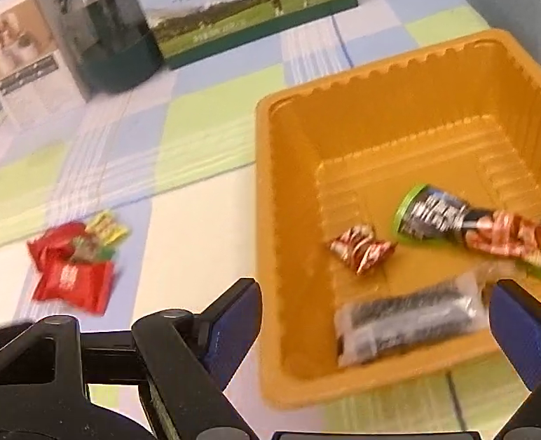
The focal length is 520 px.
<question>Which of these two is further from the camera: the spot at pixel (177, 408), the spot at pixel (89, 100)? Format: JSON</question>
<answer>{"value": "spot at pixel (89, 100)"}</answer>
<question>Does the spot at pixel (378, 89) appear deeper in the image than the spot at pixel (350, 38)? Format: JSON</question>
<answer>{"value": false}</answer>
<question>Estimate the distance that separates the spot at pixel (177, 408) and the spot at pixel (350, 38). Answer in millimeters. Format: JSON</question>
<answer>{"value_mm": 576}</answer>
